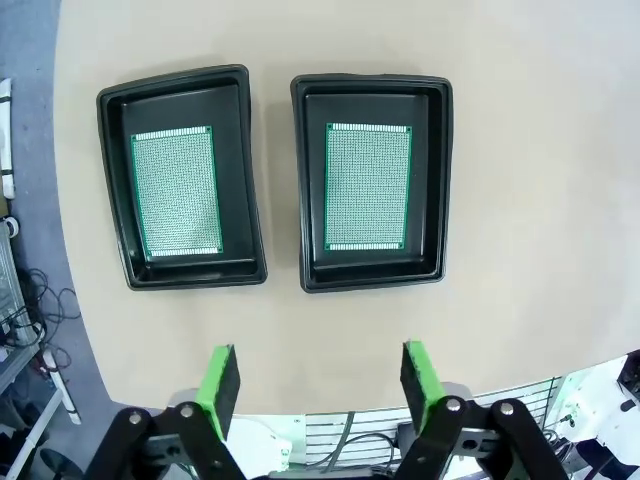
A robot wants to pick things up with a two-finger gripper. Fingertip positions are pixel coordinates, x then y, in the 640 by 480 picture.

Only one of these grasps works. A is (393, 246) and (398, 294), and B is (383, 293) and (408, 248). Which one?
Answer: A

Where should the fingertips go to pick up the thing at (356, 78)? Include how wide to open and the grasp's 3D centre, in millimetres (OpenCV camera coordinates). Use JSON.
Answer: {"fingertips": [[405, 162], [461, 159]], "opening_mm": 58, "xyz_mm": [107, -79, 320]}

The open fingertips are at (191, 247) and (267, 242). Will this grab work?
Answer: No

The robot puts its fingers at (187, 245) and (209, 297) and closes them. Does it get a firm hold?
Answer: Yes

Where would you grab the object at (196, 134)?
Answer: [[205, 203], [286, 204]]

